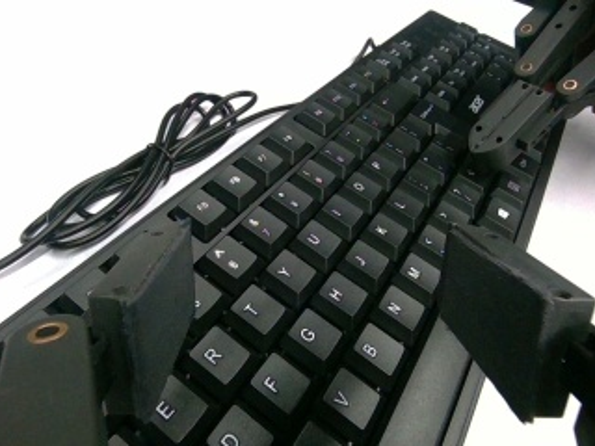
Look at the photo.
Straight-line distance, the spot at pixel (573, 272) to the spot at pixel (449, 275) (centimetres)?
13.9
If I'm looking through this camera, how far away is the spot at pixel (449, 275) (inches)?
3.8
